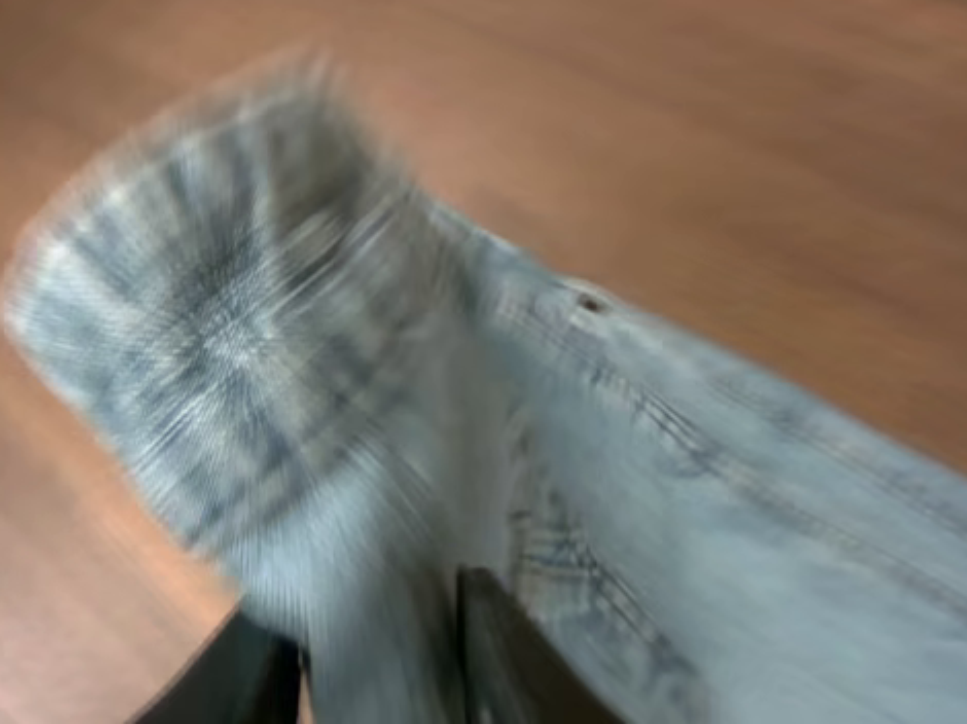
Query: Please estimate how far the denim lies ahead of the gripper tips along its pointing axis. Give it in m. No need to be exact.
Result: 0.11 m
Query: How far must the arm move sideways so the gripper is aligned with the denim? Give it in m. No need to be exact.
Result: right: 0.10 m
